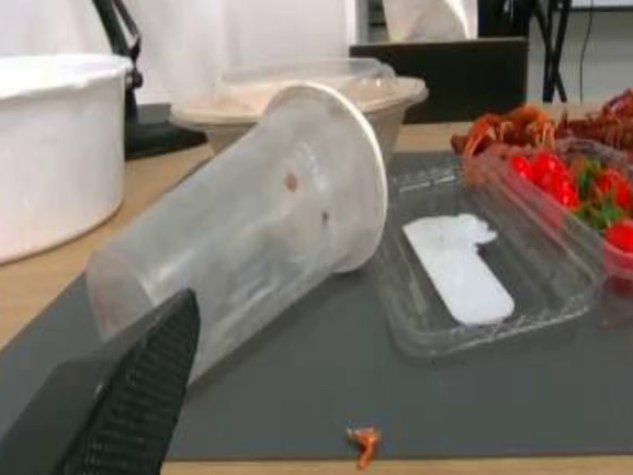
camera-to-surface at <112, 373> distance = 90 millimeters
camera-to-surface at <260, 460> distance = 204 millimeters
camera-to-surface at <99, 420> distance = 84 millimeters
